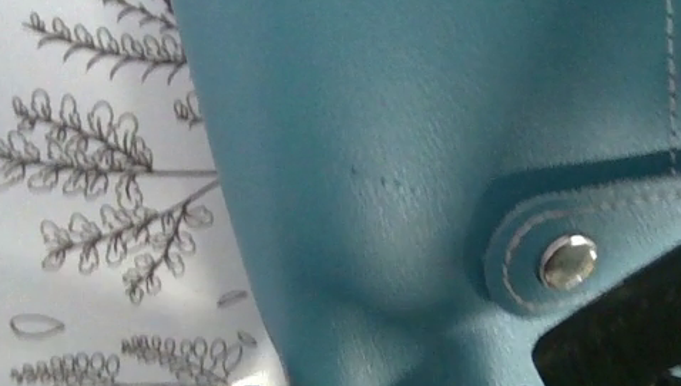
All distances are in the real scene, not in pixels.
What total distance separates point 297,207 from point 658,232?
0.183 feet

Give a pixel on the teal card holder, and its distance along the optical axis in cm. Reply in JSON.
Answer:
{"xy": [442, 184], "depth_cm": 8.5}

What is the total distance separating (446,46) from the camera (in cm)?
8.1

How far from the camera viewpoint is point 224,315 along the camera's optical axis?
10.4 cm

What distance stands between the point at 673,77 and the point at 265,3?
61 mm

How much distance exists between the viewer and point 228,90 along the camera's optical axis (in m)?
0.079

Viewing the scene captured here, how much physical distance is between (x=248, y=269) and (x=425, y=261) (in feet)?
0.084

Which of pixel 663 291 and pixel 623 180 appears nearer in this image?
pixel 663 291

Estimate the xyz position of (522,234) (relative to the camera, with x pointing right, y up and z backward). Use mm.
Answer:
(26, -6, -86)

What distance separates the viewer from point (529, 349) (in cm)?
9.7

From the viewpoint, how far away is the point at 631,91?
88 mm

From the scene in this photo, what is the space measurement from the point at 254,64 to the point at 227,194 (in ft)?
0.062

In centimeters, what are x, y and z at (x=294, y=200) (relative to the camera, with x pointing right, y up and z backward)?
(-0.6, -0.1, -8.3)

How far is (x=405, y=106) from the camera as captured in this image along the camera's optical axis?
0.268ft

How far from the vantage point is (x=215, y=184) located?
0.325 ft

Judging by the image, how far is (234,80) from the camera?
78mm

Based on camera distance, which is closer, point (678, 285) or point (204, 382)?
point (678, 285)

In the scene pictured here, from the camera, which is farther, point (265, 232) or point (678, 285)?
point (265, 232)
